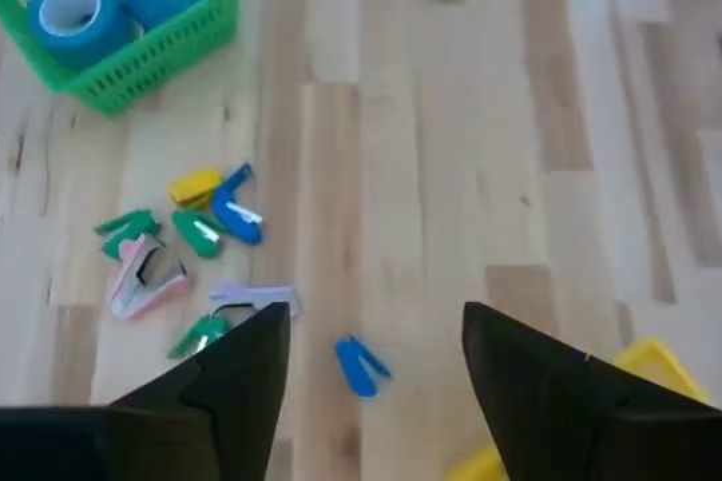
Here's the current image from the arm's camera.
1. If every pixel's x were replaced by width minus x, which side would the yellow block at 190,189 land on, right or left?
Right.
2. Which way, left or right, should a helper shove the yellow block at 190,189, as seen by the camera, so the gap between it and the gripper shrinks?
Right.
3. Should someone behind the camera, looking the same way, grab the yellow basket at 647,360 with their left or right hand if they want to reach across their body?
Left.
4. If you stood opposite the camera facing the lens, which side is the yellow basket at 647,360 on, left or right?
Left.
